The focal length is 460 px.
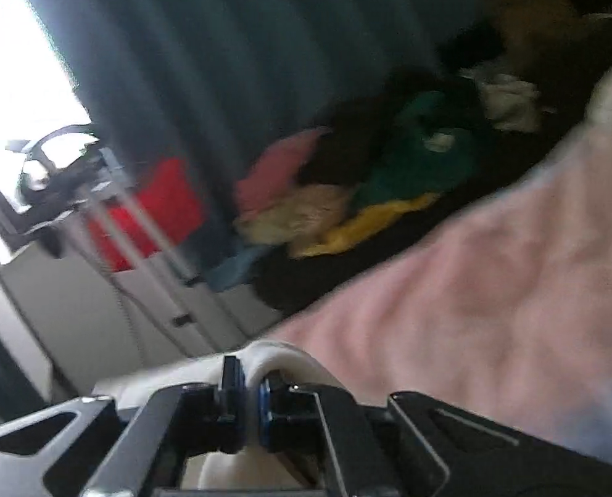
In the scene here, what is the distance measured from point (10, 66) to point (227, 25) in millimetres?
813

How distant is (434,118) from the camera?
3.627 ft

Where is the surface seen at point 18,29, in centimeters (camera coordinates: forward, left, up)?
(126.2, 99.1, 79.6)

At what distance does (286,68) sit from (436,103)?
0.532m

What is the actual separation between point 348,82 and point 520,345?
125.1cm

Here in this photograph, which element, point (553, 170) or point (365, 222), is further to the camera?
point (365, 222)

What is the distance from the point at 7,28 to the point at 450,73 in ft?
5.117

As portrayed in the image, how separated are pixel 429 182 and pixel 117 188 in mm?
737

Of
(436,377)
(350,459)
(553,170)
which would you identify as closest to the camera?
(350,459)

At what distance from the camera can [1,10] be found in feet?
3.986

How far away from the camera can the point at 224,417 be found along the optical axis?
9.5 cm

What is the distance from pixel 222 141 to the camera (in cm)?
142.0

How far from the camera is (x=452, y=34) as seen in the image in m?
1.449

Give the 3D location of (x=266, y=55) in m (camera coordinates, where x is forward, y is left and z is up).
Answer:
(1.380, 0.113, 0.620)

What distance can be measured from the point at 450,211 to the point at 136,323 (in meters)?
0.816

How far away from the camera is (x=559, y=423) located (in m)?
0.293

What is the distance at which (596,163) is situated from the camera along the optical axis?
45.1cm

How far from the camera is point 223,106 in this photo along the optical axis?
1402mm

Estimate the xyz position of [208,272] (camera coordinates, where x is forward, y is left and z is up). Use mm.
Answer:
(1317, 283, -70)

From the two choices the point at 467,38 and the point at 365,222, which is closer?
the point at 365,222

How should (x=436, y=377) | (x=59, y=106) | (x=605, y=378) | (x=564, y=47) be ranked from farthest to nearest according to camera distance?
(x=59, y=106) > (x=564, y=47) > (x=436, y=377) > (x=605, y=378)

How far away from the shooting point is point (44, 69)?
1341 mm

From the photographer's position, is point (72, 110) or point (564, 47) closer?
point (564, 47)
